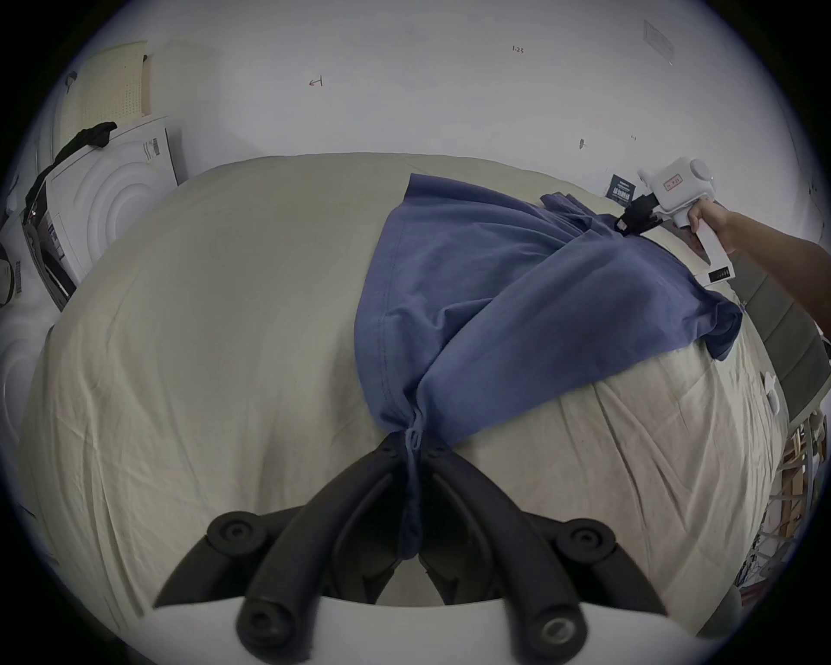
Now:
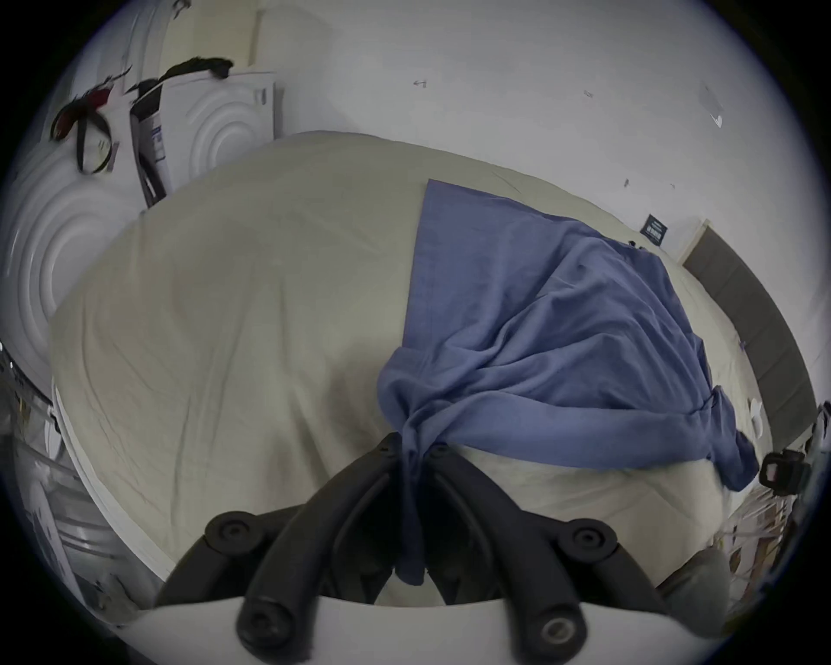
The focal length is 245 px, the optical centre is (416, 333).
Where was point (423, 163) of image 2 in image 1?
[310, 179]
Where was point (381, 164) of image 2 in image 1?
[250, 199]
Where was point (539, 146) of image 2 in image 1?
[470, 120]
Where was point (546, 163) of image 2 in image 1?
[482, 139]
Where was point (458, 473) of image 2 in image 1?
on the gripper
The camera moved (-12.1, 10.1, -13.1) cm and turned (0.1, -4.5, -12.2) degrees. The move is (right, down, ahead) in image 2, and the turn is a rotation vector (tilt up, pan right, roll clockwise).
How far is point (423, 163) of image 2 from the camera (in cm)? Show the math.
Same point in image 1: (310, 179)
Lens distortion: too large to triangulate
Depth ~ 51.2 cm
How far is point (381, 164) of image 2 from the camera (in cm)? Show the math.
Same point in image 1: (250, 199)
Lens distortion: too large to triangulate
Depth ~ 45.6 cm
